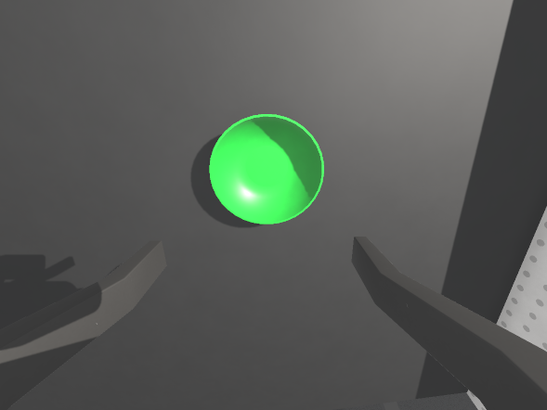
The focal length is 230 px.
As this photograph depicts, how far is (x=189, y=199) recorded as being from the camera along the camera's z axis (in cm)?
40.0

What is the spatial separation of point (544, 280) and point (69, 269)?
93.4 centimetres

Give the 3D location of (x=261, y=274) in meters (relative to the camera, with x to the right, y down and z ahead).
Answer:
(-0.025, 0.142, 0.479)

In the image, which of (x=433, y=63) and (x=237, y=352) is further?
(x=237, y=352)

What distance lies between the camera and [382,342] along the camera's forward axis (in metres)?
0.596

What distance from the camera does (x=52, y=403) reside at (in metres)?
0.651

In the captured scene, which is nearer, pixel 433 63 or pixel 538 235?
pixel 433 63

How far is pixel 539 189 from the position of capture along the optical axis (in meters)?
0.421

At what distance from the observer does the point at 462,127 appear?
367 mm

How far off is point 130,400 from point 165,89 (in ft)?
2.724

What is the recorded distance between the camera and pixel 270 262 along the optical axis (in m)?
0.466

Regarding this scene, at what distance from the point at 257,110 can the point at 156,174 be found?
0.191m

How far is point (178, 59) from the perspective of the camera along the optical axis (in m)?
0.313

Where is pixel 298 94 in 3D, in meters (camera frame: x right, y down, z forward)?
(0.035, -0.158, 0.337)

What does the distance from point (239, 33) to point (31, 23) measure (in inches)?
9.92

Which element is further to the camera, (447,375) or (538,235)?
(447,375)

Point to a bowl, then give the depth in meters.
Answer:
(266, 169), 0.379 meters

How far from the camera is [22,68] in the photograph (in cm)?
30.9
